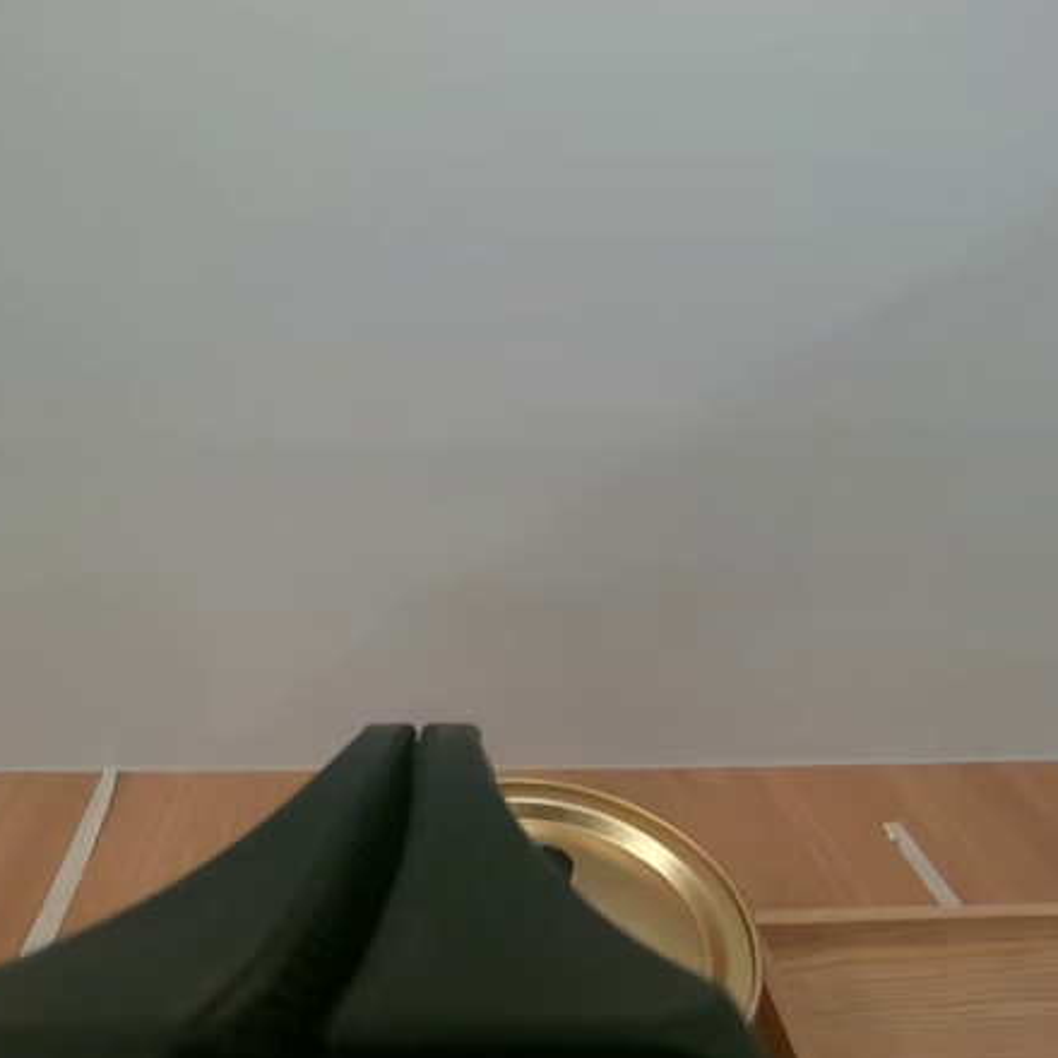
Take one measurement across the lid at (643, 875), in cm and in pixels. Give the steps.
Actual size ≈ 13.2 cm
Endpoints: (507, 780), (759, 956)
Size in the image = √((759 − 507)² + (956 − 780)²) = 307 px
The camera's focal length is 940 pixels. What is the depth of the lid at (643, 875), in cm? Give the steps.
Depth = focal length × actual size / size in the image = 940 × 13.2 / 307 = 40.4 cm
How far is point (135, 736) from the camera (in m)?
0.537
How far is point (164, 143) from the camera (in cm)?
42.2
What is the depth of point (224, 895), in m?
0.073
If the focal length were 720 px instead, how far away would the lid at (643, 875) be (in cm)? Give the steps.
Depth = focal length × actual size / size in the image = 720 × 13.2 / 307 = 31.0 cm
